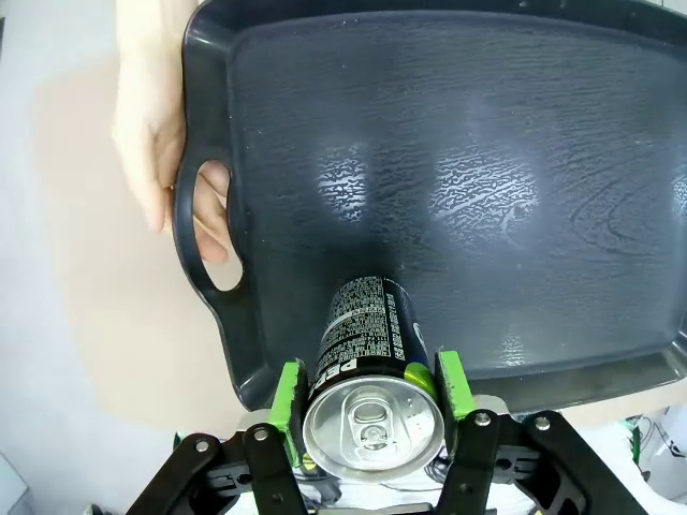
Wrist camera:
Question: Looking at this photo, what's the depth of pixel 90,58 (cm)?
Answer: 38.8 centimeters

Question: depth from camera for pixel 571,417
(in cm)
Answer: 50.0 centimeters

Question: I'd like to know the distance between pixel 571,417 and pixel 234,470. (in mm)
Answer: 591 millimeters

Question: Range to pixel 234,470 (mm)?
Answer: 94 millimeters

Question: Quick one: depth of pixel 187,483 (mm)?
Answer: 85 millimeters

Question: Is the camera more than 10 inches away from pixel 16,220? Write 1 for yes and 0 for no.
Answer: 1

